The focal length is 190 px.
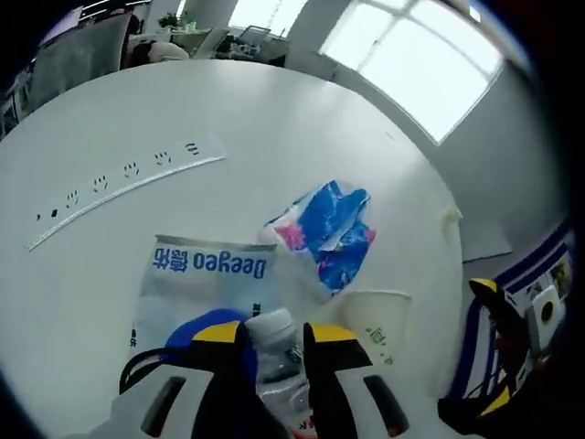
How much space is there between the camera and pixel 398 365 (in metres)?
0.178

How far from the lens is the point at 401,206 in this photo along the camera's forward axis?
336mm

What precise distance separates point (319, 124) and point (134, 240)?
1.278 ft

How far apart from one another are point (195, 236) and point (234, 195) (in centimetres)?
6.7

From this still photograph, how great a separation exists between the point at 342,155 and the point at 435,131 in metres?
1.902

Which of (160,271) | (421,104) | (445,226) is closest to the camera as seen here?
(160,271)

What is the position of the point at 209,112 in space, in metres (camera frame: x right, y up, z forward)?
(-0.133, 0.201, 0.273)

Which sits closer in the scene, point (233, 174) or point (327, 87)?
point (233, 174)

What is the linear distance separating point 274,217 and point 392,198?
25.4cm

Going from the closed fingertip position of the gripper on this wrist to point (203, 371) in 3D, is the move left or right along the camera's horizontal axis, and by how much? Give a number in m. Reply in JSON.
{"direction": "left", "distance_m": 0.029}

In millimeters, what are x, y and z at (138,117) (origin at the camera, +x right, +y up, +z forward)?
(-258, 194, 219)

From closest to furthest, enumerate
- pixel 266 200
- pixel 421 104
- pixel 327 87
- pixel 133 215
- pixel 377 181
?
pixel 133 215, pixel 266 200, pixel 377 181, pixel 327 87, pixel 421 104

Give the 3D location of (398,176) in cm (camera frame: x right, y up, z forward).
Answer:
(27.0, 12.7, 39.7)

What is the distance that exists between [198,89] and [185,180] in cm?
27.9

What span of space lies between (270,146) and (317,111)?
232 mm

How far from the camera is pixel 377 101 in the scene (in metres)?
1.574

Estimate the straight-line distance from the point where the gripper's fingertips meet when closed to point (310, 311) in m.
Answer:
0.064

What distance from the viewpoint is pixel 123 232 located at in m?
0.146

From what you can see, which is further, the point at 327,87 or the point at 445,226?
the point at 327,87

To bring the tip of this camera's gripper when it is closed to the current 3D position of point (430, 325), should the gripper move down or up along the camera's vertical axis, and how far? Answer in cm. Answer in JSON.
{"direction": "down", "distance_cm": 11.3}

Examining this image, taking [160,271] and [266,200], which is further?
[266,200]

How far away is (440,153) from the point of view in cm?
136.0

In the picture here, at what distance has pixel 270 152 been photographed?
0.267m

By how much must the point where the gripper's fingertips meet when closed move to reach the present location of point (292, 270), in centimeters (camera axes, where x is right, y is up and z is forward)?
(0.9, 1.1, 5.8)

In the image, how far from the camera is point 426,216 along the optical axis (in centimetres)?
37.1

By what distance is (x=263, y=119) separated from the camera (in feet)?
1.008

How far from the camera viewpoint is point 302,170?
0.271m
